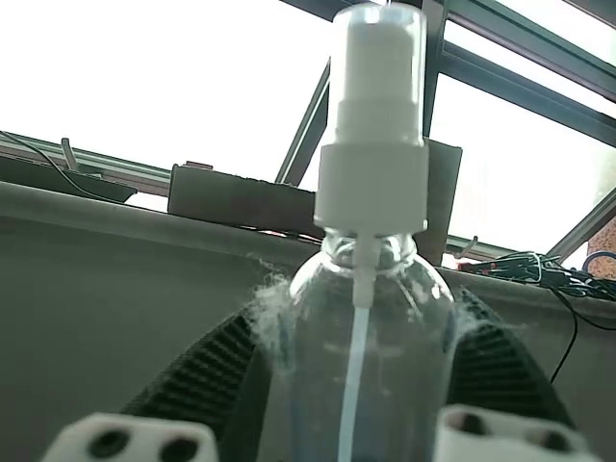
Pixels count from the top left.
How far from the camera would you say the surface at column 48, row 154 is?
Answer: 74.0 centimetres
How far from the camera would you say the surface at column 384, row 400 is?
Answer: 10.9 centimetres
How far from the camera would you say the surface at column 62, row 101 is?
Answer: 75.3 centimetres
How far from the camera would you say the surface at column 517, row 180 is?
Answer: 90.7 centimetres
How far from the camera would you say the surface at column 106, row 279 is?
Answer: 42.7 centimetres
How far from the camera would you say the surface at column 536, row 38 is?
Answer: 67.0 centimetres
